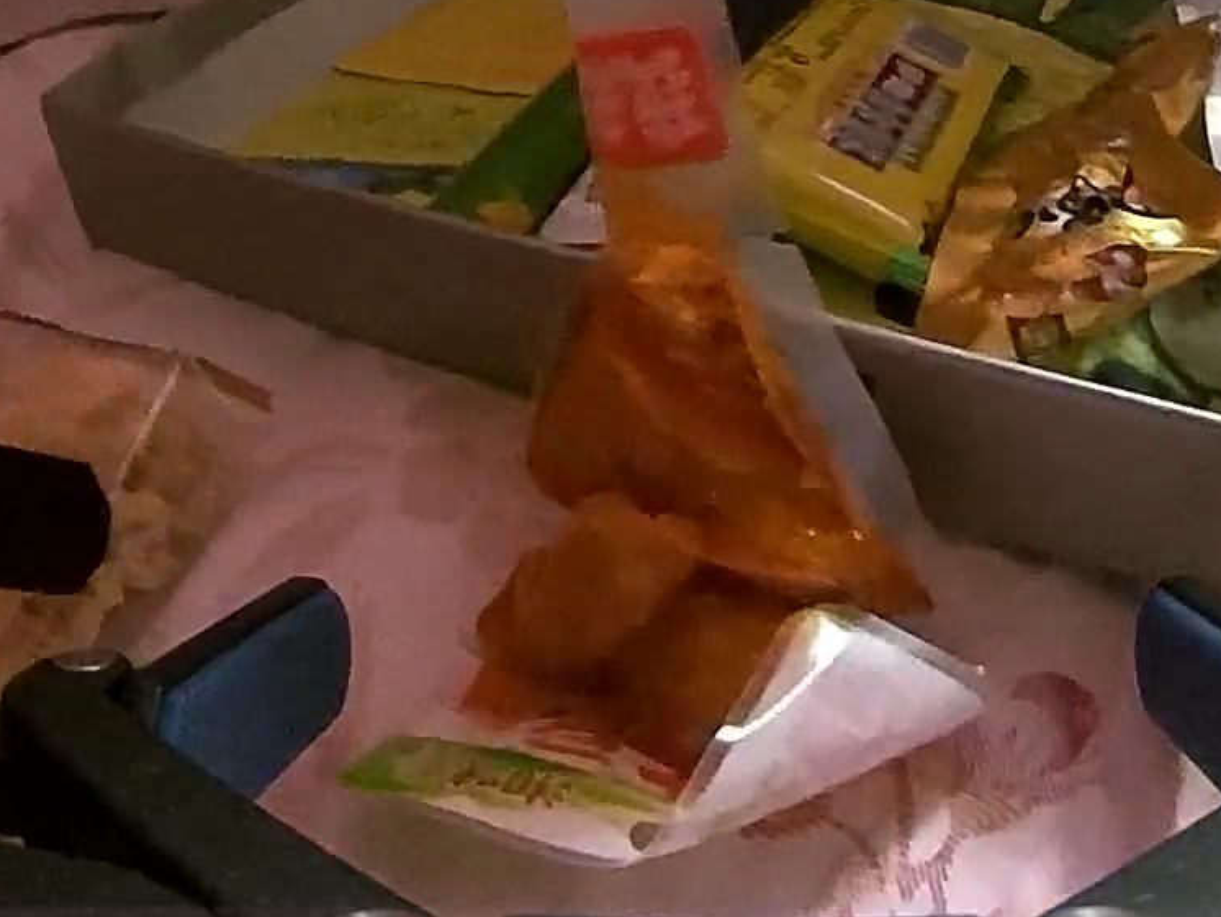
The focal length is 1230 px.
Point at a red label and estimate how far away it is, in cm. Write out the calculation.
Pixel: (650, 107)
Edges: (640, 31), (663, 168)
Apparent size = √((663 - 640)² + (168 - 31)²) = 139 px
Actual size ≈ 1.4 cm
Distance from the camera = focal length · actual size / apparent size = 1230 · 1.4 / 139 = 12.4 cm
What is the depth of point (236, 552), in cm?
18.3
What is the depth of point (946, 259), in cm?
22.2
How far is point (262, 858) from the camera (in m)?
0.063
